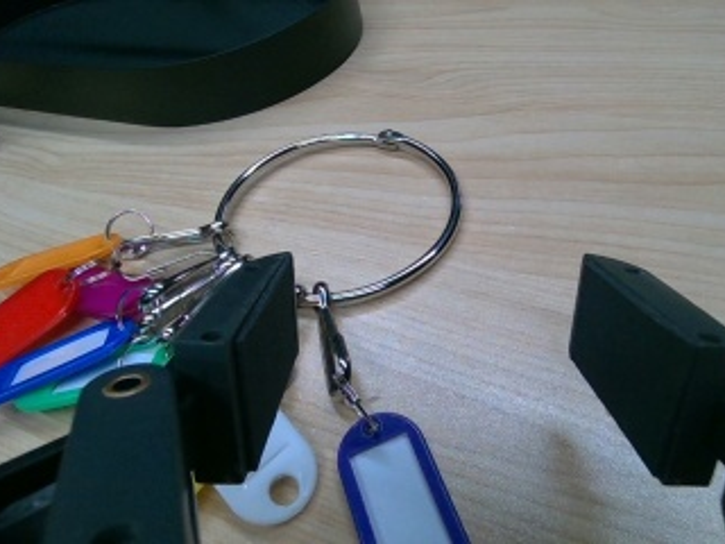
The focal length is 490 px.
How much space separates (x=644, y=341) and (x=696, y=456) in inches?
0.70

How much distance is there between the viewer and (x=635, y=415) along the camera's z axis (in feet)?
0.25

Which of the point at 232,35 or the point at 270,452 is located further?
the point at 232,35

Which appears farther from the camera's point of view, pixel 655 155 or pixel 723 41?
pixel 723 41

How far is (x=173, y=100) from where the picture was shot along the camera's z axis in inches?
8.96

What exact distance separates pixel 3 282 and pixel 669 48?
280 mm

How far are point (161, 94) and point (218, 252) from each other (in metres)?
0.10

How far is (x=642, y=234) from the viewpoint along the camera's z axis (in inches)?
5.74

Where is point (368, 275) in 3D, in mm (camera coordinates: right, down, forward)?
(2, 1, 156)

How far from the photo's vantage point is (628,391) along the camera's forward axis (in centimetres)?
7.8

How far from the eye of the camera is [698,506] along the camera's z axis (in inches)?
3.85

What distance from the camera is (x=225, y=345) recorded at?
0.07 meters

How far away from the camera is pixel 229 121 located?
234 millimetres

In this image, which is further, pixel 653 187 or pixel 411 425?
pixel 653 187

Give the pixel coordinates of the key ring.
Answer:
(370, 214)

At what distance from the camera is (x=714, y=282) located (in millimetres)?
130

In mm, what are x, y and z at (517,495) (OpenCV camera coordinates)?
(34, 49, 107)

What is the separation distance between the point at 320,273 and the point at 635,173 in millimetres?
113
